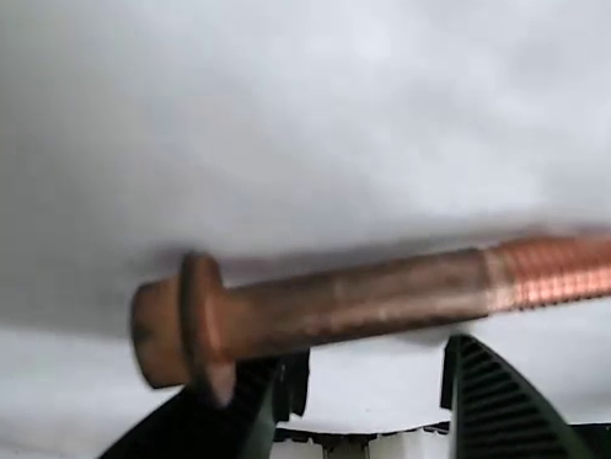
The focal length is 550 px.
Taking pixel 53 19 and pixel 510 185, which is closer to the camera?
pixel 53 19

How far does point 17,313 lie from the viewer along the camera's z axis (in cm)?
10.4

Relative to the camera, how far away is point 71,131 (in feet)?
0.199

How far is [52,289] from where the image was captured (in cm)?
9.5

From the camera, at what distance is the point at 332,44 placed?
5.2 cm

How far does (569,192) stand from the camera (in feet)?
0.247

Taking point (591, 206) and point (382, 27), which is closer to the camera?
point (382, 27)

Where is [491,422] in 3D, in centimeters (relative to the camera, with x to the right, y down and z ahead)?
(3.2, 3.3, 9.2)

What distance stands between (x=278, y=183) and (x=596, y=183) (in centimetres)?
4.3

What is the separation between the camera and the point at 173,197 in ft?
0.241

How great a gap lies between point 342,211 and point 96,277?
4.3 cm

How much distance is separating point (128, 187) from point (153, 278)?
0.089 ft

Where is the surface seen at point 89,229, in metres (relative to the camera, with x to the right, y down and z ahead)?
(-0.030, 0.000, 0.079)

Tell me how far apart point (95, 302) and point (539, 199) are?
0.076 metres

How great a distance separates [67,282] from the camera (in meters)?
0.093

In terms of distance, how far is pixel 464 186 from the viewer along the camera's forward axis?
7.3 cm

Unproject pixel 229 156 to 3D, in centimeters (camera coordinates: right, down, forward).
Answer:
(-0.9, -0.8, 6.5)

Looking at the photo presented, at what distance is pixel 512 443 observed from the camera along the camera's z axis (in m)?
0.087

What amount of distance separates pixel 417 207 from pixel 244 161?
0.084 feet
